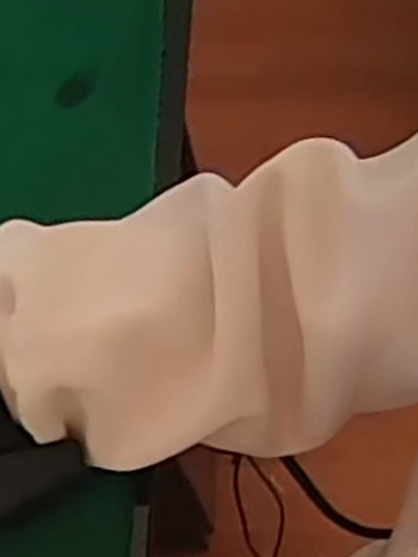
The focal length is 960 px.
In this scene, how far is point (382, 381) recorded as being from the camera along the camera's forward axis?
41.3 centimetres

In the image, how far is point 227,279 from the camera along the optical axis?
16.36 inches

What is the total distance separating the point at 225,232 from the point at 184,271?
0.025 meters

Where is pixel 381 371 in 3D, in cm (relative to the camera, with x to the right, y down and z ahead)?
(7.4, 4.0, 40.8)

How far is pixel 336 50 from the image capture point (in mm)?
1622

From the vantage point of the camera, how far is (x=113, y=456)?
42.4 centimetres

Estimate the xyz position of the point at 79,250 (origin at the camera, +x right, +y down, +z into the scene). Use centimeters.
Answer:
(-5.8, -1.3, 43.7)

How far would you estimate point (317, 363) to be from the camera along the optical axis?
404mm

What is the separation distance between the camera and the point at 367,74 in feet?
5.374

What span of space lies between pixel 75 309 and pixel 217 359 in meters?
0.064

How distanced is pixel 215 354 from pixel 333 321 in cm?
5.8

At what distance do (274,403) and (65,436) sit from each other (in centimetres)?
9.3

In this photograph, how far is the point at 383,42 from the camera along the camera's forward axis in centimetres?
164.6

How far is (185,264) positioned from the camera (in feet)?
1.391

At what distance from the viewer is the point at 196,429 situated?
1.384 feet

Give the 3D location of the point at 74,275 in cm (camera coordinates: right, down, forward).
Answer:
(-5.8, -0.1, 42.0)
